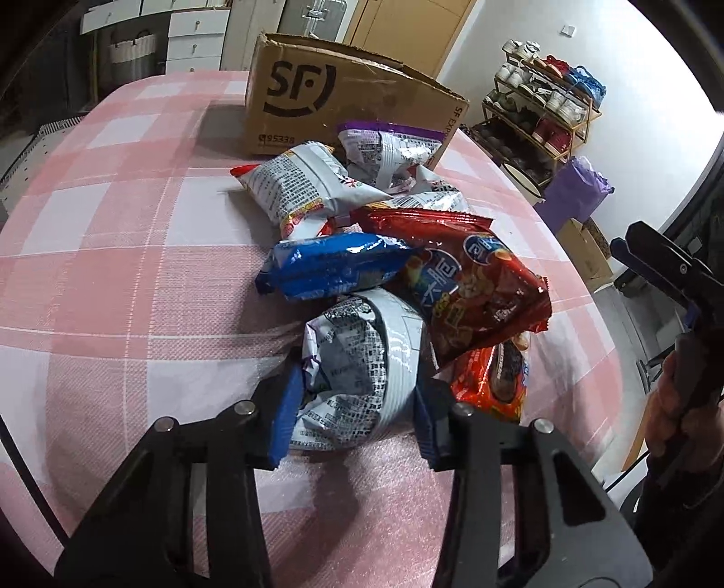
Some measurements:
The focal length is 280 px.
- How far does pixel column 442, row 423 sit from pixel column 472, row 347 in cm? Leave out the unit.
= 4.7
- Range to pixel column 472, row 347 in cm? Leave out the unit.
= 11.1
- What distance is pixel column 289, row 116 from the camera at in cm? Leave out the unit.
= 22.5
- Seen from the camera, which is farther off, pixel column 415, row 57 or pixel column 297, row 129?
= pixel column 415, row 57
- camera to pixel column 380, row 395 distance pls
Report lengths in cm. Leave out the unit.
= 9.1
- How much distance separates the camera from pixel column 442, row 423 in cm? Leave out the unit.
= 7.3
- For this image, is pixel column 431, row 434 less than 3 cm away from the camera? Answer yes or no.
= No.
